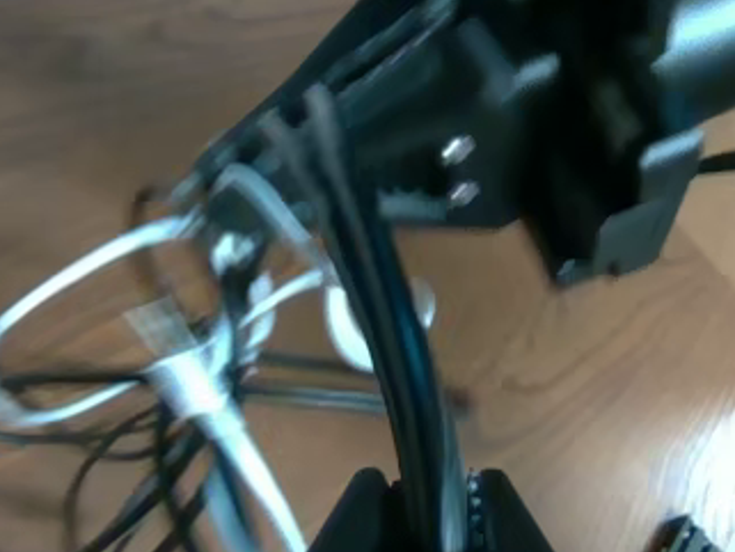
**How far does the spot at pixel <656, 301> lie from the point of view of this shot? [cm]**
Estimated at 83.8 cm.

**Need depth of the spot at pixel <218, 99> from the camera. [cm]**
The spot at pixel <218, 99> sits about 70.1 cm away.

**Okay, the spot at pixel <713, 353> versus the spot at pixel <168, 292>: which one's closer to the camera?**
The spot at pixel <168, 292> is closer to the camera.

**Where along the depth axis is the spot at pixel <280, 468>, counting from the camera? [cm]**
Roughly 55.6 cm from the viewpoint.

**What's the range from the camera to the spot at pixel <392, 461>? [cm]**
The camera is 59.5 cm from the spot at pixel <392, 461>.

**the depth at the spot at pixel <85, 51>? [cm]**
About 66.0 cm from the camera.

